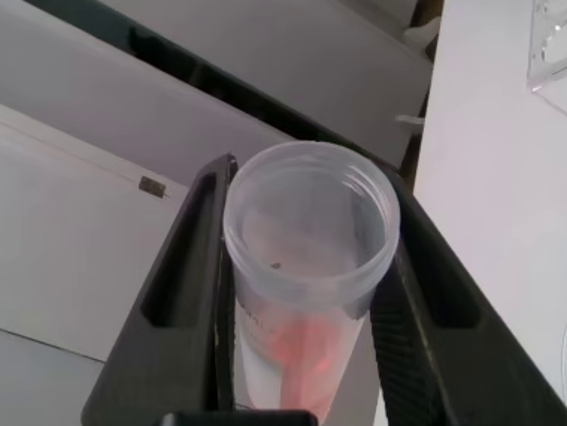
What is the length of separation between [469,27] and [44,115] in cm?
80.2

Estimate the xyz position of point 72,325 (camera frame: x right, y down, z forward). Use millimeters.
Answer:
(-410, 217, 916)

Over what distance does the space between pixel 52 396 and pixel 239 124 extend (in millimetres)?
658

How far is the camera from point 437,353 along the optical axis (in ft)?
0.25

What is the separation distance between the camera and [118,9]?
128.6 centimetres

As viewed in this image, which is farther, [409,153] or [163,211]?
[409,153]

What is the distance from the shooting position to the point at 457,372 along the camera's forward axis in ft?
0.24

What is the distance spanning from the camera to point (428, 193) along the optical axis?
1.395 feet

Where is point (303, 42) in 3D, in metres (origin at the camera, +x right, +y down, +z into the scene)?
(0.064, -0.549, 1.542)

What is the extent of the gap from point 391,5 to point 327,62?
673mm

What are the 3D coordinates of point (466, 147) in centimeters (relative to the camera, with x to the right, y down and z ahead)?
(15.0, -5.5, 40.7)

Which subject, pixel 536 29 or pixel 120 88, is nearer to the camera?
pixel 536 29

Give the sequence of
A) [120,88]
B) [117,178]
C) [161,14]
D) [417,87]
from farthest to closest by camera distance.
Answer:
[417,87] → [161,14] → [120,88] → [117,178]

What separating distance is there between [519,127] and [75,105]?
32.85 inches

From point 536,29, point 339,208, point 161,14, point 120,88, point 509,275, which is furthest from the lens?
point 161,14

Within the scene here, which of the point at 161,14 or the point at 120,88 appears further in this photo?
the point at 161,14

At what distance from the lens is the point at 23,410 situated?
88.4cm

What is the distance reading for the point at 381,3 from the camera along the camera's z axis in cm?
201.5

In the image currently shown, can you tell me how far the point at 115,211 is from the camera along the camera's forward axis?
2.577 ft

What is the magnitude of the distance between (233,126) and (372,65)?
0.81m

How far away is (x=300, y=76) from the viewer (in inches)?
60.45

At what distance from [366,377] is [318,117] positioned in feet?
2.74

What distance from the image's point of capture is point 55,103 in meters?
0.93
